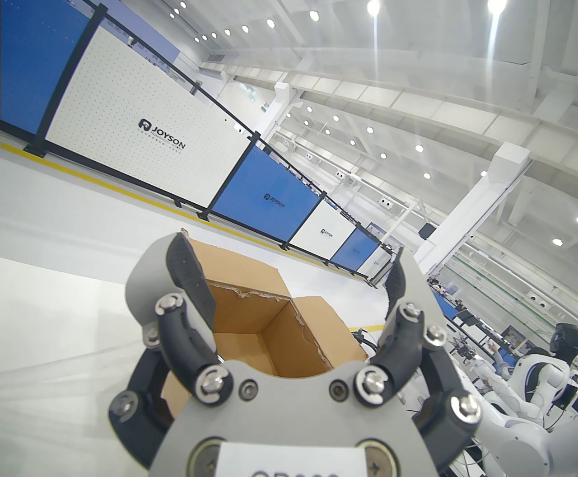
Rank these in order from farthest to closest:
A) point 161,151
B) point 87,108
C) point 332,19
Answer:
point 332,19 → point 161,151 → point 87,108

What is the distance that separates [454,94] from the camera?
685.5 cm

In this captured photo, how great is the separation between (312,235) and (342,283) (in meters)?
1.268

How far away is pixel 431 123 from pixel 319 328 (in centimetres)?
940.9

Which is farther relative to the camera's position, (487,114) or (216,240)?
(487,114)

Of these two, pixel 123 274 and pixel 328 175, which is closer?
pixel 123 274

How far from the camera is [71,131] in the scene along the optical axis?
1.537 meters

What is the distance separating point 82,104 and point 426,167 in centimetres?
1038.0

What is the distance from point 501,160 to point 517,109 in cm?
200.2

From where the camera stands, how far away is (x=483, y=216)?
241.47 inches

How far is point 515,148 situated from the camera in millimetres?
5421

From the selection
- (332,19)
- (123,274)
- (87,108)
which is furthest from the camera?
(332,19)

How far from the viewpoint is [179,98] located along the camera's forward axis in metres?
1.806

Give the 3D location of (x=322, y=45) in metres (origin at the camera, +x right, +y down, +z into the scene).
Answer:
(1.194, -8.420, 9.016)

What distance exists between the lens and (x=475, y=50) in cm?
571.9

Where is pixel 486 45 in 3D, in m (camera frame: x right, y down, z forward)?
(5.500, -5.550, 5.390)

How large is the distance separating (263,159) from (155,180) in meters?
1.187

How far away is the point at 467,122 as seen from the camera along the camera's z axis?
6484 mm

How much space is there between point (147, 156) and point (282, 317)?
6.865ft

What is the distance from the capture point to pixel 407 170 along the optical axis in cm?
936.6

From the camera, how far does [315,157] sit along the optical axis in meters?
10.871

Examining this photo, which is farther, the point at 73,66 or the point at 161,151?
the point at 161,151

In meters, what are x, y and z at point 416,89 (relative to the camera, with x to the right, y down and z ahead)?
(4.460, -5.522, 7.637)
